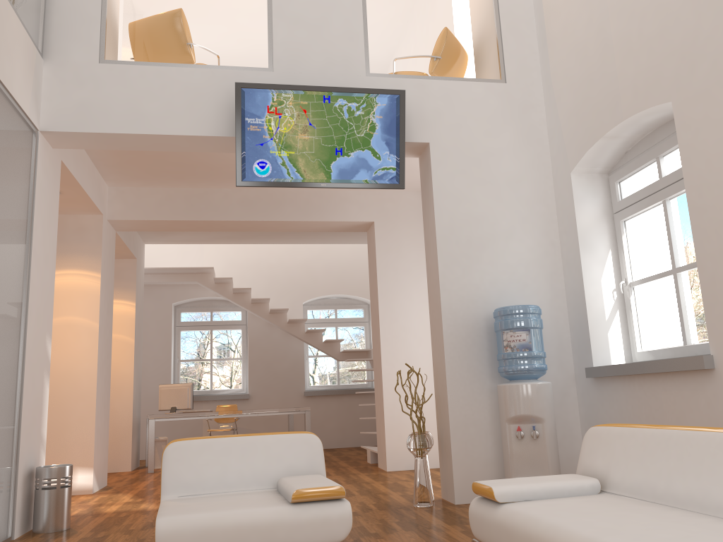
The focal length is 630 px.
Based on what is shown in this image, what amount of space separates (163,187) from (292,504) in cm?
526

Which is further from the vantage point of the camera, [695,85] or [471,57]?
[471,57]

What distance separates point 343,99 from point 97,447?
4523 mm

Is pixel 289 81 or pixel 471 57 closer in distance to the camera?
pixel 289 81

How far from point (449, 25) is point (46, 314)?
4285 millimetres

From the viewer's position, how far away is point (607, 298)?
5.10m

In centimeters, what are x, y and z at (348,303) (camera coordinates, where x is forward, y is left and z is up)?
(1193, 25, -63)

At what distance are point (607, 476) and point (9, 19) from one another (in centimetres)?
465

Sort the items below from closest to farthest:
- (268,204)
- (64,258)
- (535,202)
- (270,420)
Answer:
1. (535,202)
2. (64,258)
3. (268,204)
4. (270,420)

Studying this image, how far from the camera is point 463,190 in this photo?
5407 millimetres

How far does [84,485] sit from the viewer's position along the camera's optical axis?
254 inches

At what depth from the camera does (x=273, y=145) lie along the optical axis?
5035 mm

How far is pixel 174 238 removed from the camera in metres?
9.66

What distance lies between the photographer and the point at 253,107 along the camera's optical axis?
196 inches

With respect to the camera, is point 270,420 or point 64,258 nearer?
point 64,258

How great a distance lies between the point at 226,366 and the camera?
511 inches

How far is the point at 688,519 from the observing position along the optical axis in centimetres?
221

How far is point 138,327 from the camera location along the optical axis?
9.30m

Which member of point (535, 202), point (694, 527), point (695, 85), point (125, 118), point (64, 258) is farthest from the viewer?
point (64, 258)

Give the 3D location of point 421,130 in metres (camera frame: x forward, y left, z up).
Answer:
(5.46, -0.53, 1.23)

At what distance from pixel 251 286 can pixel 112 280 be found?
155 inches

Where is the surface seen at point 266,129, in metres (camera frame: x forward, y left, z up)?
(5.02, 0.76, 1.13)

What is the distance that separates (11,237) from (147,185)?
122 inches
